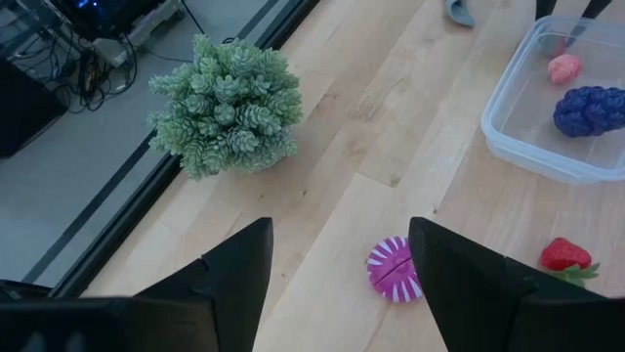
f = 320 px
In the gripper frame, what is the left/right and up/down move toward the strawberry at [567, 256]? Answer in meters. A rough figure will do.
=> Right: 0.19m, down: 0.09m
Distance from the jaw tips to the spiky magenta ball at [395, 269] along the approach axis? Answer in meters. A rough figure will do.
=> Roughly 0.12m
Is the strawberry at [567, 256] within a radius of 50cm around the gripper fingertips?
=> Yes
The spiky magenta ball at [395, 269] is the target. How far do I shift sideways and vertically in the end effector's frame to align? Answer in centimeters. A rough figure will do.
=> Right: 6cm, down: 10cm
